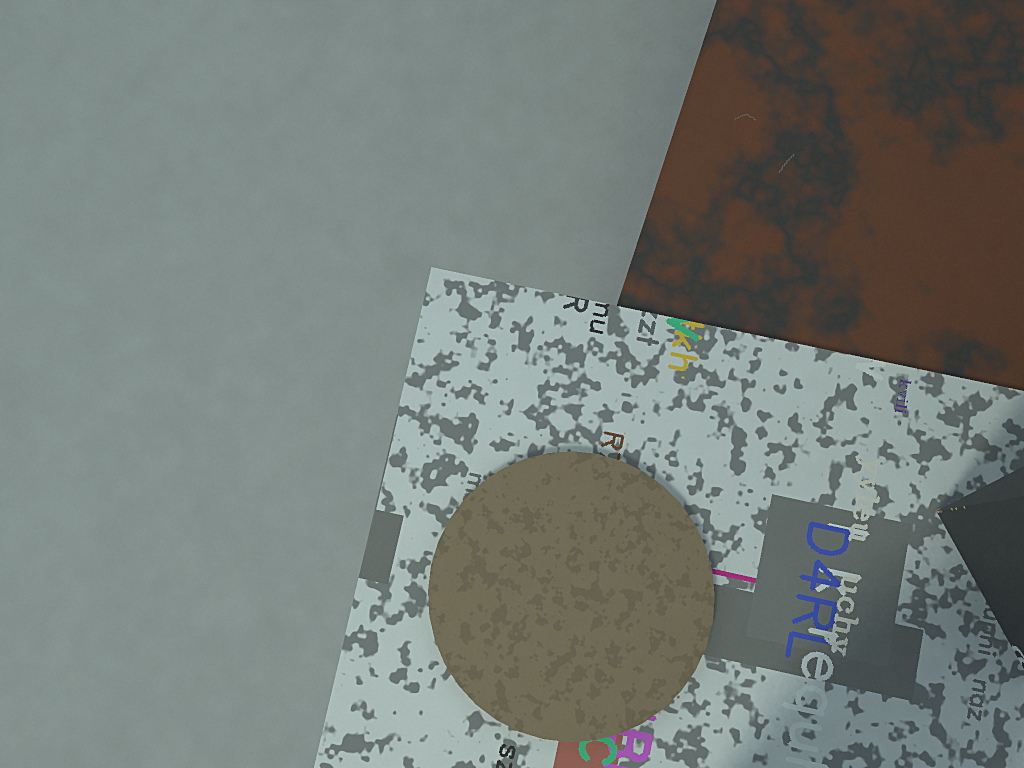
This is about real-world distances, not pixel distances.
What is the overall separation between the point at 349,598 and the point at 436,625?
27.93 inches

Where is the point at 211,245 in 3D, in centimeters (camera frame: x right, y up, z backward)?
(-27.3, 12.6, -111.7)

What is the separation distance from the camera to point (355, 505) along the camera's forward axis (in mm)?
1078

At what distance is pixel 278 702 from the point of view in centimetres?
105.2

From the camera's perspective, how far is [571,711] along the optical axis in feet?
1.214

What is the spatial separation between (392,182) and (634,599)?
0.802 metres

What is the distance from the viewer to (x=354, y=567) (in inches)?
42.09

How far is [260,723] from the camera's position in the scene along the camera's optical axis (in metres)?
1.050

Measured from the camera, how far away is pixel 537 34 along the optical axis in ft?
3.752

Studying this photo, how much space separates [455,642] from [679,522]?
7.8 cm

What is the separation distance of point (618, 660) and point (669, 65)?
860mm

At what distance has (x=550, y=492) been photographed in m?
0.380

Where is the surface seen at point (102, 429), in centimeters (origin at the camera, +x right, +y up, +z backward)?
(-36.3, -4.0, -109.2)

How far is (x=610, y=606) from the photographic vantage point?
1.229ft

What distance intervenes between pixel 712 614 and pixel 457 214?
78.5 cm

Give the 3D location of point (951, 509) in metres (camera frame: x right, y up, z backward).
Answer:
(0.131, -0.037, -0.367)

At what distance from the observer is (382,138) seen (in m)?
1.130

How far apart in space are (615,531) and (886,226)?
0.133 metres
